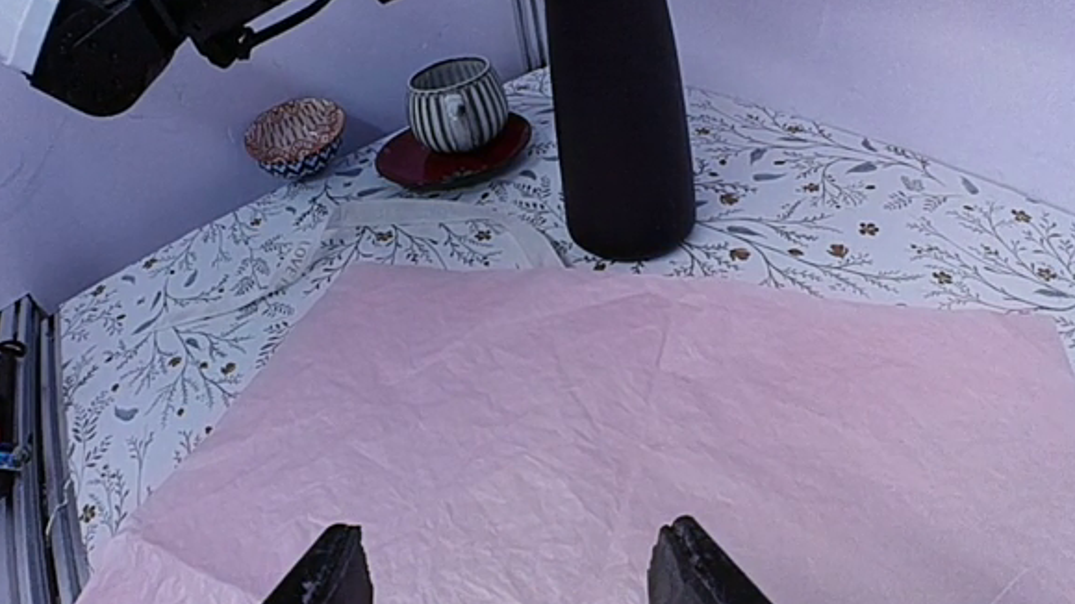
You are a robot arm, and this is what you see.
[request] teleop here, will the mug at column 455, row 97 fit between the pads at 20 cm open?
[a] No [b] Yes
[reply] b
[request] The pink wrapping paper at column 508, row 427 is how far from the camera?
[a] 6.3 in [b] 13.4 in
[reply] b
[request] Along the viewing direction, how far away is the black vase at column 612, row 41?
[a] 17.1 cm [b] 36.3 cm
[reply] b
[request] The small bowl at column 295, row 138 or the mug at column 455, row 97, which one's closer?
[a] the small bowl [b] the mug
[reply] b
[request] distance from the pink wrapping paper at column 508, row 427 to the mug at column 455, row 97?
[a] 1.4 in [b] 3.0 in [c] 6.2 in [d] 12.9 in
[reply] d
